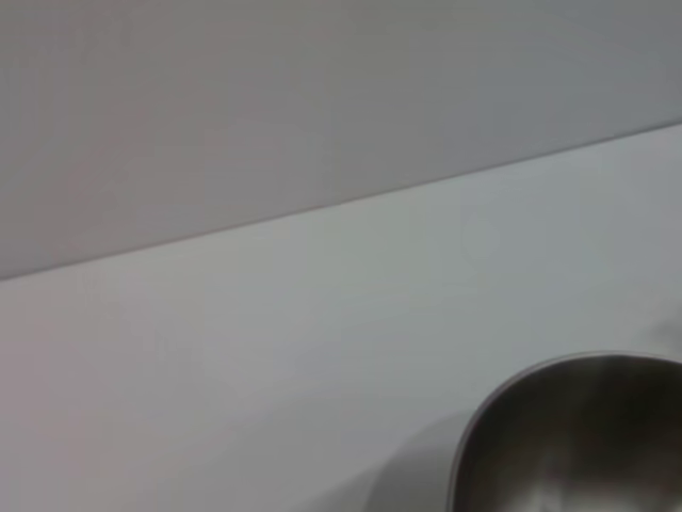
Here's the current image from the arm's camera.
**Question:** Find which of the spot at pixel x=203, y=278 and the spot at pixel x=645, y=30 lies farther from the camera.
**Answer:** spot at pixel x=645, y=30

**Question:** Ranking the spot at pixel x=664, y=80 and the spot at pixel x=72, y=176 by distance from the camera, which comes out farther?
**Answer:** spot at pixel x=664, y=80

**Question:** What's farther from the viewpoint: the spot at pixel x=49, y=188 or the spot at pixel x=242, y=217?
**Answer:** spot at pixel x=242, y=217

**Question:** I'm checking: the spot at pixel x=319, y=166 further than 0.2 meters from the camera?
**Answer:** Yes

**Question:** How far apart, point to point, are the spot at pixel x=319, y=166 and the spot at pixel x=645, y=30? Give it in m. Leave out the unit.
**Answer:** 0.366

